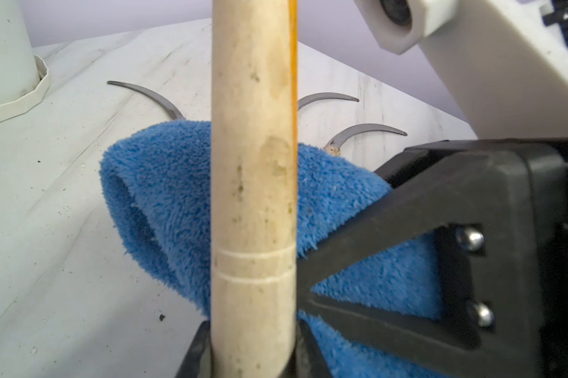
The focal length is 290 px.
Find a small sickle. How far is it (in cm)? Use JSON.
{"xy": [367, 127], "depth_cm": 44.5}
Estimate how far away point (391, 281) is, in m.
0.096
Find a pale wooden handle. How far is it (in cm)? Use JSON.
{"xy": [253, 177], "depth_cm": 6.5}
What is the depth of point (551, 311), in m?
0.077
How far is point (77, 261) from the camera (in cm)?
22.9
